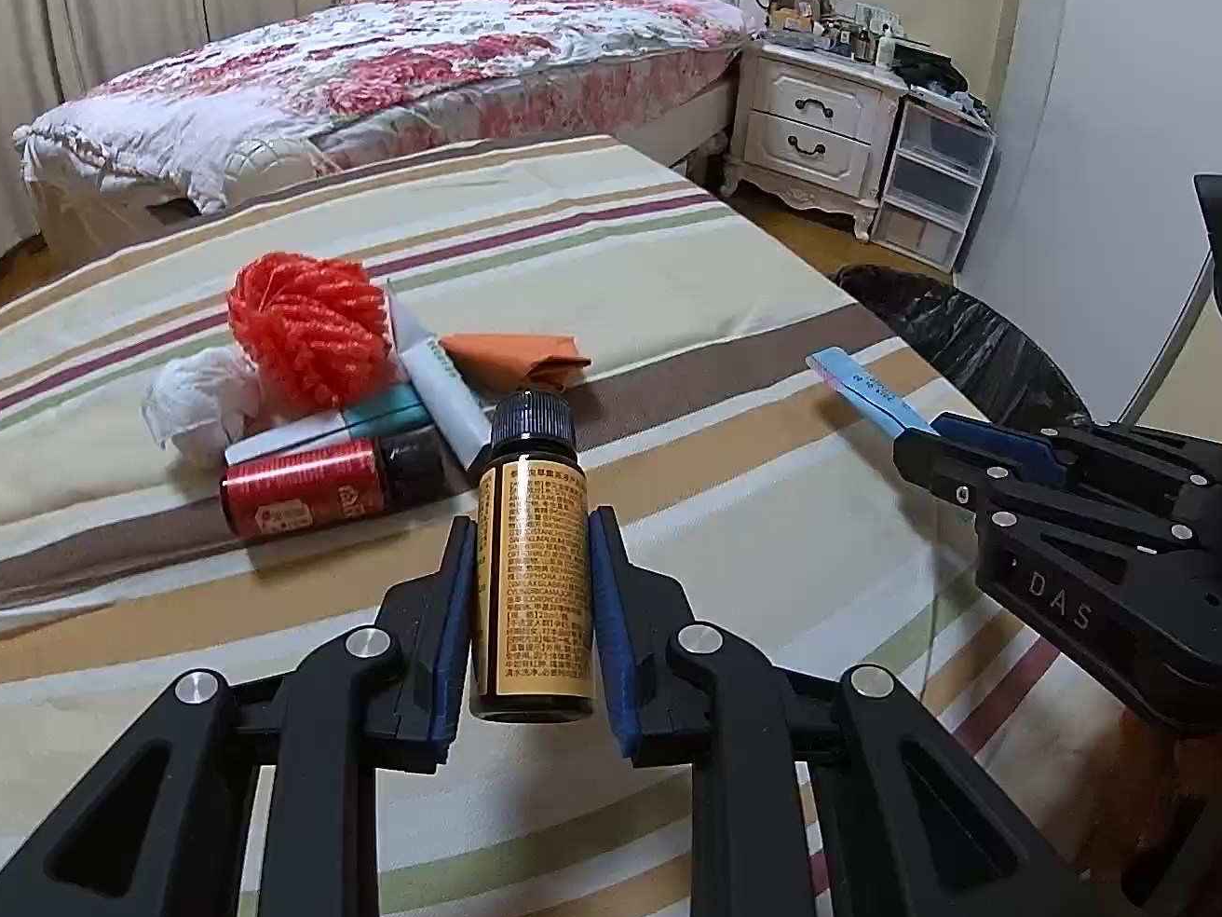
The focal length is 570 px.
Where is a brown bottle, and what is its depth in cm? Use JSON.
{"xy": [531, 654], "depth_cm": 9.0}
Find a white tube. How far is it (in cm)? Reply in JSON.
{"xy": [432, 373], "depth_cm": 20.0}
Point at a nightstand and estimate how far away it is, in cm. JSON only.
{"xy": [815, 116], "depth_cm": 148.5}
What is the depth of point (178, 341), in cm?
25.0
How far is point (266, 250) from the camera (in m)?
0.31
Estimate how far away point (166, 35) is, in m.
1.94
